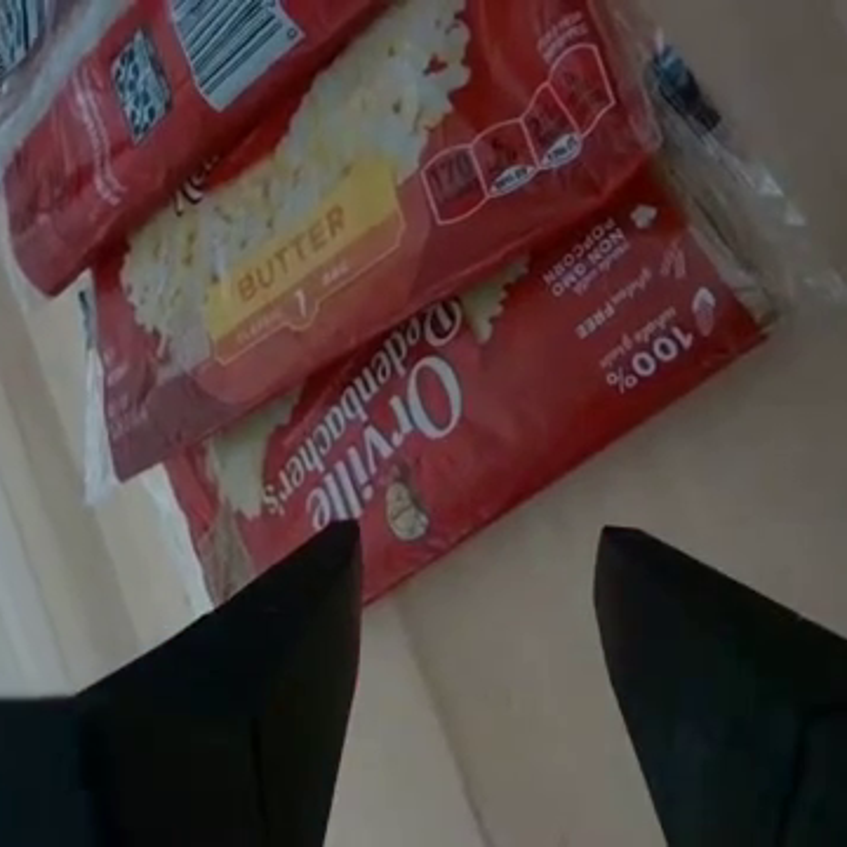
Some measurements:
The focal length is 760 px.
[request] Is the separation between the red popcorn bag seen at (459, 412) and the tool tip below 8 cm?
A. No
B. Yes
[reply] B. Yes
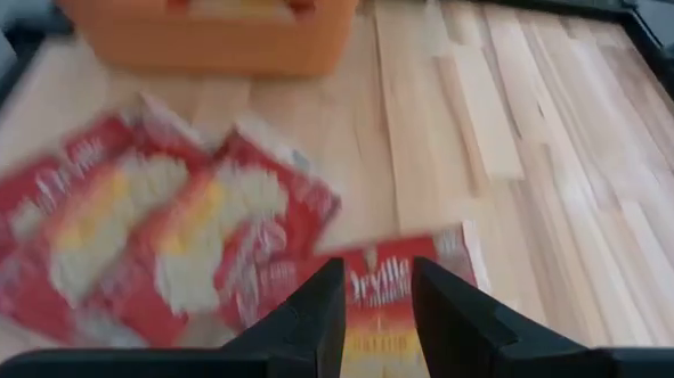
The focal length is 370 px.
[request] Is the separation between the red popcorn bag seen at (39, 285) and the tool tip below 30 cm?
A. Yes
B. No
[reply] A. Yes
